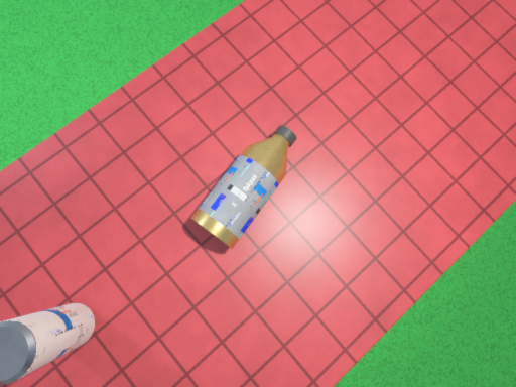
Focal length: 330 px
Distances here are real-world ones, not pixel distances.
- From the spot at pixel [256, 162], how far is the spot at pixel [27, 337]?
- about 286 mm
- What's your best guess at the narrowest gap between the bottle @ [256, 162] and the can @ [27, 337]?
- about 170 mm
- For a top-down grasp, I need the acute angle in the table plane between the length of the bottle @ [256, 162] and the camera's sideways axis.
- about 54°
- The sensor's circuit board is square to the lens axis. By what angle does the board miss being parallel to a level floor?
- about 12°
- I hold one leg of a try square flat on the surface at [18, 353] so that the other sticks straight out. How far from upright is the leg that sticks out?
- about 0°
